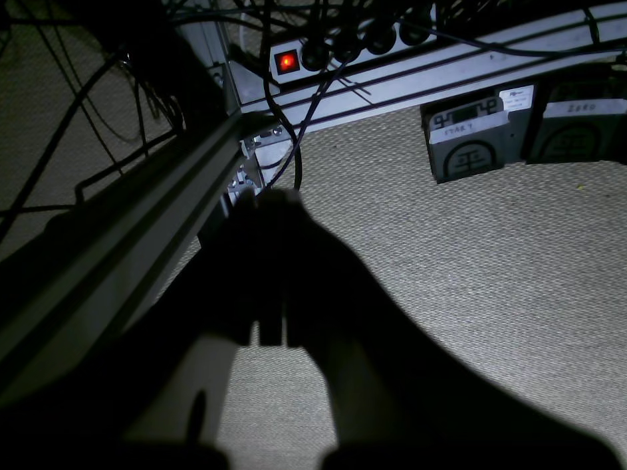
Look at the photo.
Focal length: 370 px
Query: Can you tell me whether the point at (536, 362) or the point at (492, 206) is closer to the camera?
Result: the point at (492, 206)
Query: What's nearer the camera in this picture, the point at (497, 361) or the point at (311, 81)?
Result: the point at (311, 81)
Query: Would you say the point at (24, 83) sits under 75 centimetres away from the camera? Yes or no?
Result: yes
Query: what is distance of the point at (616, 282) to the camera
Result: 64.5 centimetres
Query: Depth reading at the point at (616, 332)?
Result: 69.7 centimetres
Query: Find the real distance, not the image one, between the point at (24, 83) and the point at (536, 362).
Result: 102.1 centimetres
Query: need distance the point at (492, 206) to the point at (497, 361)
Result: 33.4 centimetres
